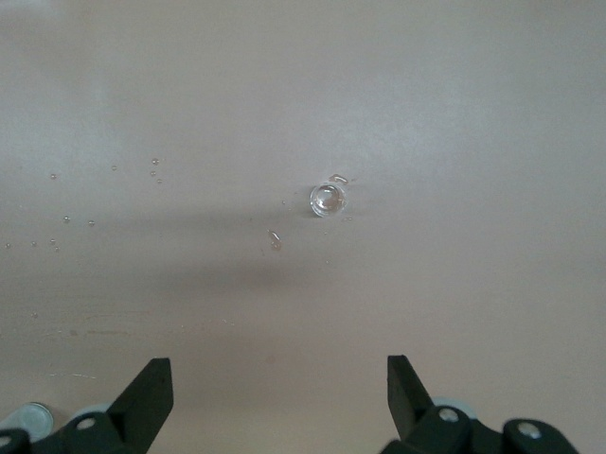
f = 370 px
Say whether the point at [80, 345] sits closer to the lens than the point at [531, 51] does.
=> no
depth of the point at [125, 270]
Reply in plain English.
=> From where the picture was taken, the point at [125, 270] is about 60.9 cm away.
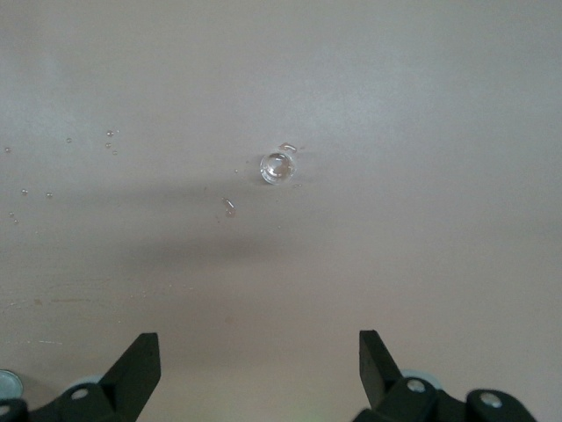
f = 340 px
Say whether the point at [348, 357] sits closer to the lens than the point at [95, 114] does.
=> no
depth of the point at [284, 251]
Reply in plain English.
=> From where the picture was taken, the point at [284, 251] is about 58.9 cm away.
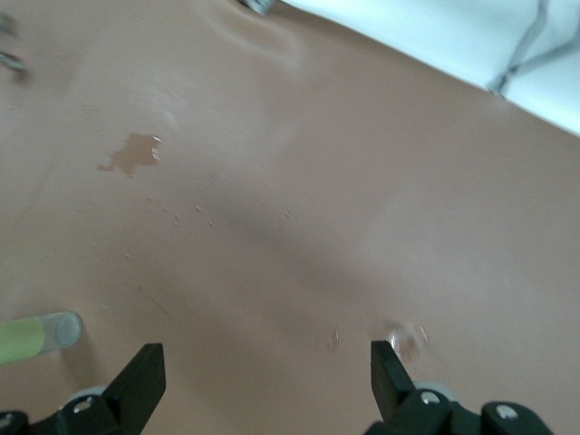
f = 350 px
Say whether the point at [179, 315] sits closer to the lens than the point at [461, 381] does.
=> no
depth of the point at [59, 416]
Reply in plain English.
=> From where the picture was taken, the point at [59, 416] is about 9.7 cm away.
